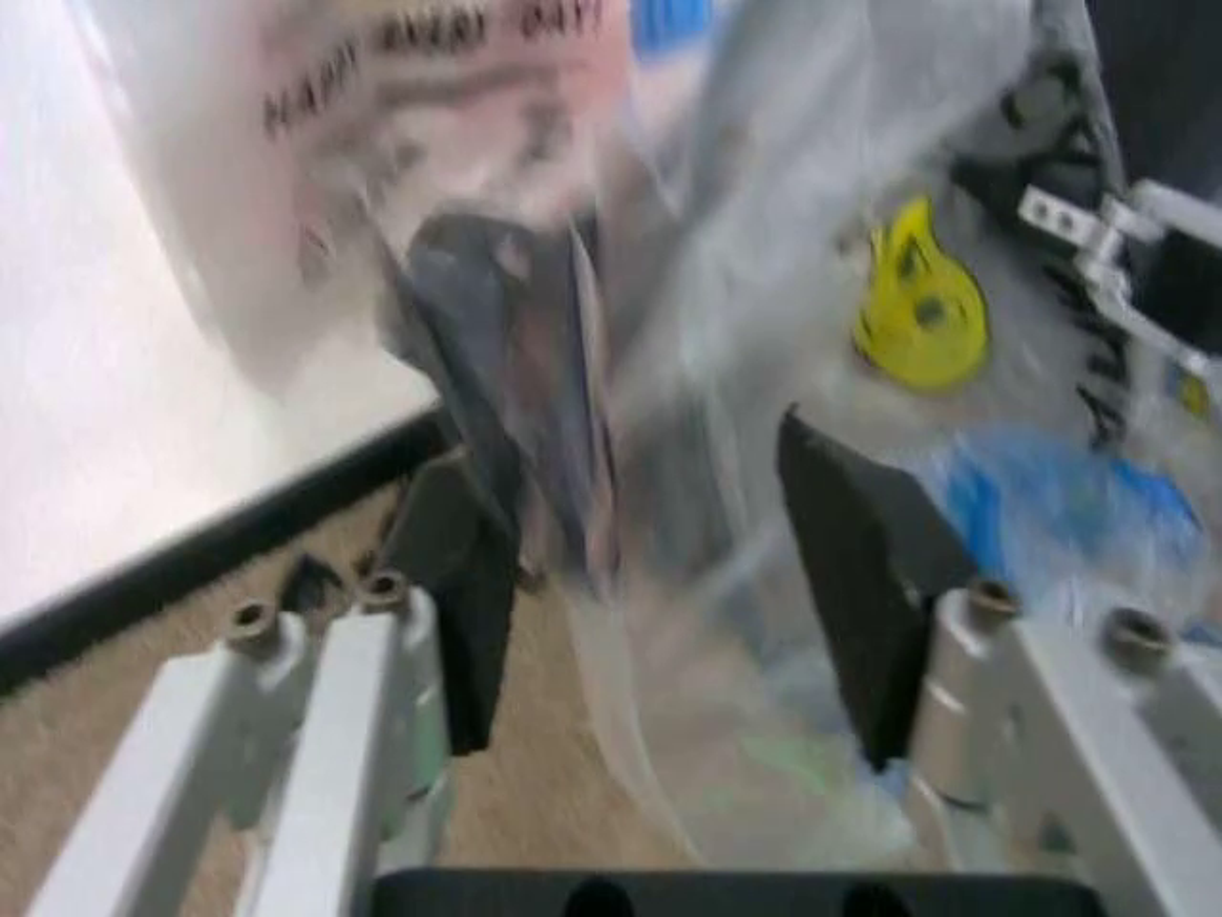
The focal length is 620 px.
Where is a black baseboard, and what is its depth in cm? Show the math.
Location: (90, 616)
Edges: (207, 530), (228, 570)
Span in pixels = sqrt((228 - 207)^2 + (570 - 530)^2) = 45 px
Physical span ≈ 3.4 cm
Distance = focal length * physical span / span in pixels = 620 * 3.4 / 45 = 46.8 cm
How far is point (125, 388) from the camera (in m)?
0.387
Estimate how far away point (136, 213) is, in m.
0.339
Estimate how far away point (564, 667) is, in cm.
51.2
